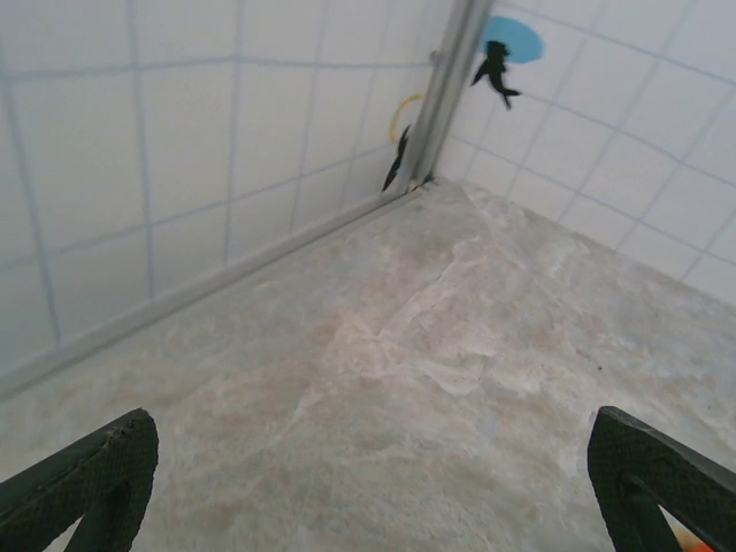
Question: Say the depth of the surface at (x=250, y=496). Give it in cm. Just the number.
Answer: 19.6

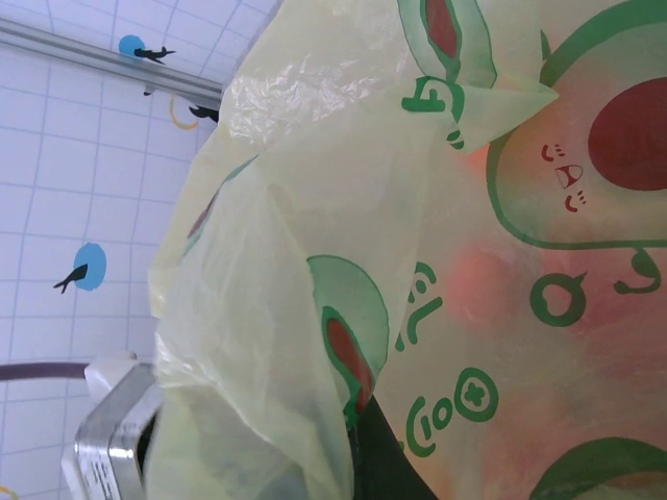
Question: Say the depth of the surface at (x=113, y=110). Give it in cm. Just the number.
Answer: 74.8

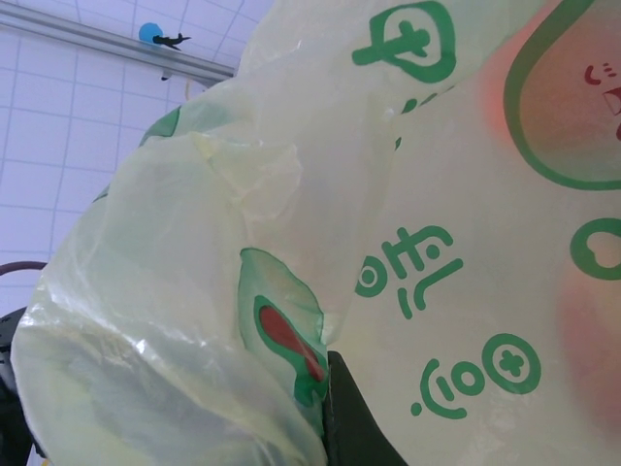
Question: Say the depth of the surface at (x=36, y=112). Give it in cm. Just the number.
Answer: 67.1

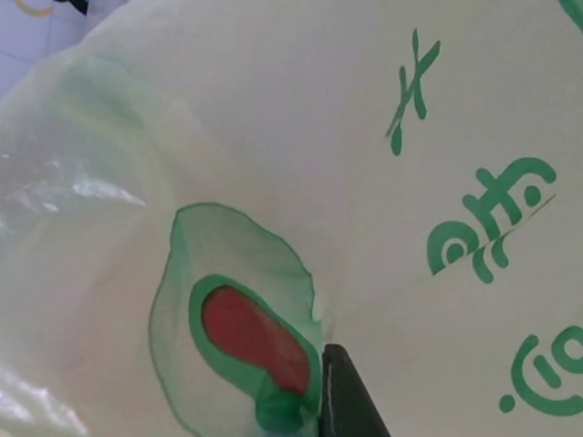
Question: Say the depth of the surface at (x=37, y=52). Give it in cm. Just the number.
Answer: 74.9

